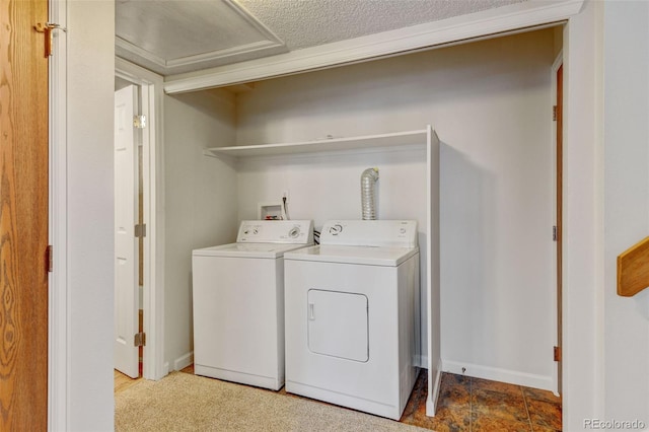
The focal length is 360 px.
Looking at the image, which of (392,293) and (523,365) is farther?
(523,365)

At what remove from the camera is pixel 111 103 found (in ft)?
4.47

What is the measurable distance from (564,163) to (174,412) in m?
2.55

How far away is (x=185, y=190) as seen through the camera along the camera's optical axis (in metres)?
2.77

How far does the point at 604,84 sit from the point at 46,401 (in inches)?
94.5

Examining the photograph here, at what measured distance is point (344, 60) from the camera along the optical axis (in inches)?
84.4

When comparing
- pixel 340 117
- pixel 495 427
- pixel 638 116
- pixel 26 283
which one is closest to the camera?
pixel 26 283

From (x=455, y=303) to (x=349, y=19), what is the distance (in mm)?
2013

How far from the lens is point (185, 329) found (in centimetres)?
279

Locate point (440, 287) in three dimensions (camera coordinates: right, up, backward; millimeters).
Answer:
(859, -529, -2639)

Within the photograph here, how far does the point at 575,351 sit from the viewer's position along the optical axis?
1640mm

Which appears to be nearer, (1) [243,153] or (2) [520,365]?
(2) [520,365]

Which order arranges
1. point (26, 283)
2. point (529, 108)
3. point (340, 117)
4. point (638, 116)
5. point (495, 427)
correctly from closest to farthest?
1. point (26, 283)
2. point (638, 116)
3. point (495, 427)
4. point (529, 108)
5. point (340, 117)

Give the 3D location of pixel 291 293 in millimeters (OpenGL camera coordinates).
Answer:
(-215, -506, -2326)

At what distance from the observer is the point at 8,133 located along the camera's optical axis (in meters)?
1.08

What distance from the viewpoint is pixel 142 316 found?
8.52 feet

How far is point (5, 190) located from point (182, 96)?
1860mm

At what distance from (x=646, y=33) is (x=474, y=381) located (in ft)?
7.18

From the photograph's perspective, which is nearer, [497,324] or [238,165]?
[497,324]

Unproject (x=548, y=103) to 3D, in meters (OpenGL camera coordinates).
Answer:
(1.47, 0.74, -2.34)

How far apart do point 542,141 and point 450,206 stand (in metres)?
0.71

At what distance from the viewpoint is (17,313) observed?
1105mm

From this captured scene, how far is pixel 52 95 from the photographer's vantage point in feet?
3.88
